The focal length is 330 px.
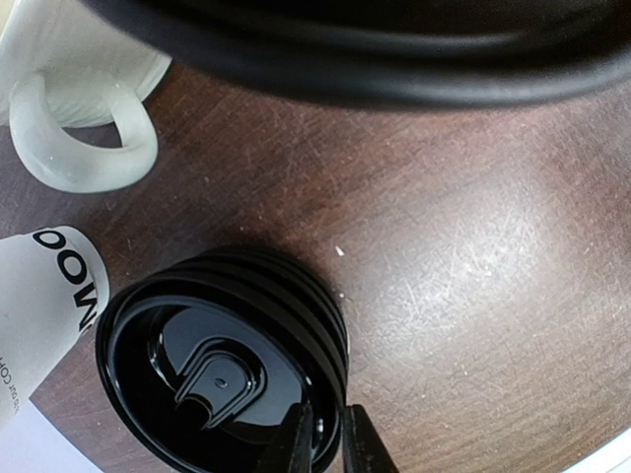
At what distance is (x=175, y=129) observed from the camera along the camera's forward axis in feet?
0.443

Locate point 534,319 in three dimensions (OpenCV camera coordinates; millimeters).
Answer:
(112, 39, 150)

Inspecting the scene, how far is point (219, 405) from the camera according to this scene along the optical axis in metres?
0.111

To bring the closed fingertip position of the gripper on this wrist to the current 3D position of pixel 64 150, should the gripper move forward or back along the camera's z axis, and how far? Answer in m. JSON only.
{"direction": "back", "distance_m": 0.020}

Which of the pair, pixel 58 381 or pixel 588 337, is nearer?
pixel 588 337

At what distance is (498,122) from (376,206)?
0.066m

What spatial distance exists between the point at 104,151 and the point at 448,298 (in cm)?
15.4

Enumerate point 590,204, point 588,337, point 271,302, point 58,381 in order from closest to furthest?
1. point 271,302
2. point 590,204
3. point 588,337
4. point 58,381

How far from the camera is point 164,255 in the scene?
15.6 cm

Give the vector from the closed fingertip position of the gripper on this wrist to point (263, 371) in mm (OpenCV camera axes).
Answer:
(-22, -11, 12)

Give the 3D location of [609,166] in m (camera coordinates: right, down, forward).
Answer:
(0.143, -0.040, 0.120)

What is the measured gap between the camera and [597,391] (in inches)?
6.43

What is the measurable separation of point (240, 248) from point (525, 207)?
0.130m

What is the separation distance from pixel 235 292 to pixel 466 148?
10.8 cm

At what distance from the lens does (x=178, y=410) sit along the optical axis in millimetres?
112

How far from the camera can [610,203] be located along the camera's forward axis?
0.126 m

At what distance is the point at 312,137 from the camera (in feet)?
0.434

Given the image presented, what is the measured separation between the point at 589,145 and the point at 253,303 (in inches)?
6.38

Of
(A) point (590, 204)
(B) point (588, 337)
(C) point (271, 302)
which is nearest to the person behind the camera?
(C) point (271, 302)

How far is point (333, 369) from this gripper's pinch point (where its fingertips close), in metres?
0.016

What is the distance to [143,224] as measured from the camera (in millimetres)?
151

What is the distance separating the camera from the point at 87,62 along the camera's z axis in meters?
0.079

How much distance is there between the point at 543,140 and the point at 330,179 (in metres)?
0.099

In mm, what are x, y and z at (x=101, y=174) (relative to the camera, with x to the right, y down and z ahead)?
(-72, -23, 88)

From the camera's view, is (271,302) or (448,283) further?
(448,283)

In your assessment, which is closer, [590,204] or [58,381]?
[590,204]

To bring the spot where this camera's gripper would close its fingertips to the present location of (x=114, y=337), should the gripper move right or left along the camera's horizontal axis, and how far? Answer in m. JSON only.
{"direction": "left", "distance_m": 0.068}
